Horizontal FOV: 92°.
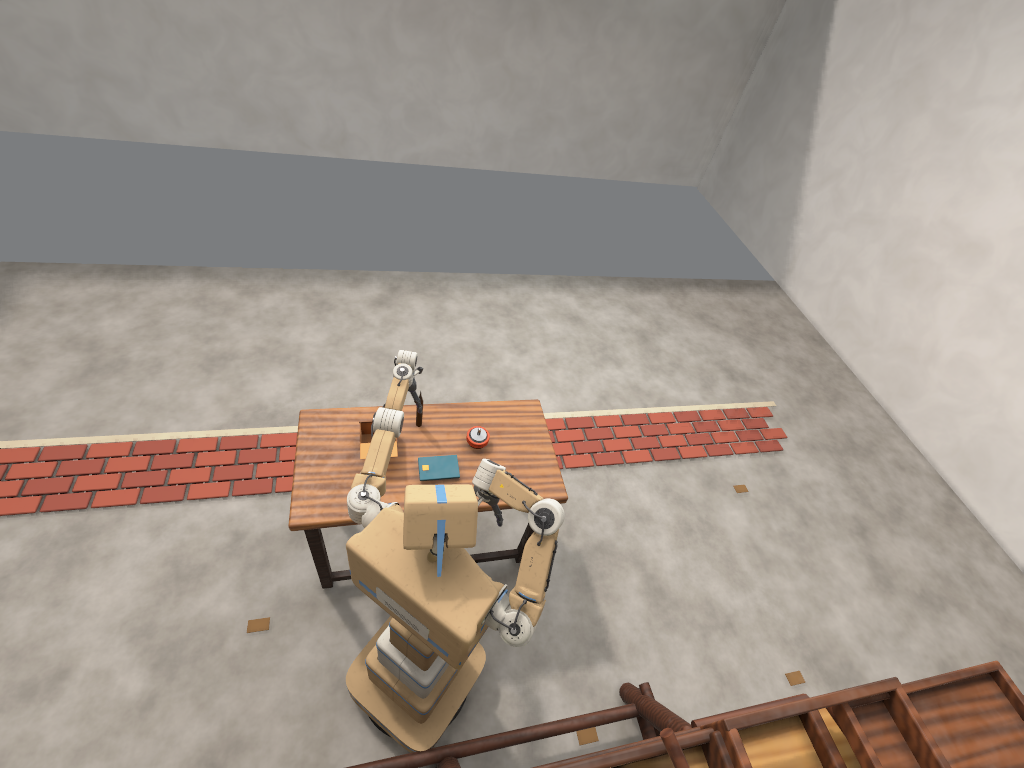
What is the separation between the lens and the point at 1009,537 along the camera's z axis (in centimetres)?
352.7

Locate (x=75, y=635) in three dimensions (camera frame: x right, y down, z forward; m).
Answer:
(-2.026, 1.167, 2.279)

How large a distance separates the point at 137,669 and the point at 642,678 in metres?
2.428

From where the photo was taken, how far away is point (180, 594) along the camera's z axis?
2464 mm

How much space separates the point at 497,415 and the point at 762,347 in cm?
330.2

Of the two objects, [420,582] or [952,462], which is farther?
[952,462]

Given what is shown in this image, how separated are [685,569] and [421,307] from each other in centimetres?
282.5

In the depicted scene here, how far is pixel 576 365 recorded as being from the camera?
4056mm

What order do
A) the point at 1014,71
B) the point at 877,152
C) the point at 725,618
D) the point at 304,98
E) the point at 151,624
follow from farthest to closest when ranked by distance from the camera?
the point at 304,98, the point at 877,152, the point at 1014,71, the point at 725,618, the point at 151,624

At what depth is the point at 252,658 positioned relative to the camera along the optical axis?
7.678ft

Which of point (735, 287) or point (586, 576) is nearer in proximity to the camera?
point (586, 576)

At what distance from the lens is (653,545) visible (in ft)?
10.167

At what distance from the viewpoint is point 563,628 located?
2.676m

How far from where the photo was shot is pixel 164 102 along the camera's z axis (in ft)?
16.095

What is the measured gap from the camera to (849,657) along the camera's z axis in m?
2.846

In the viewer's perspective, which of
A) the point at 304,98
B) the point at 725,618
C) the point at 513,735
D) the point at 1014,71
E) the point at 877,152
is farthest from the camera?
the point at 304,98

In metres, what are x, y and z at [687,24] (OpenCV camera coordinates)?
(1.889, -3.869, 5.286)

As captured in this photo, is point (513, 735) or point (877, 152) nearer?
point (513, 735)

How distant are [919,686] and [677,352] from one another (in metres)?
3.164

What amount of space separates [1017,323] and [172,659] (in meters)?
5.520

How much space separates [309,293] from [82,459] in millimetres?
1890

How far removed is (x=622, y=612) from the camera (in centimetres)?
278.9

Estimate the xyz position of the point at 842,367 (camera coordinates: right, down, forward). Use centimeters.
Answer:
(314.7, -15.7, 467.6)
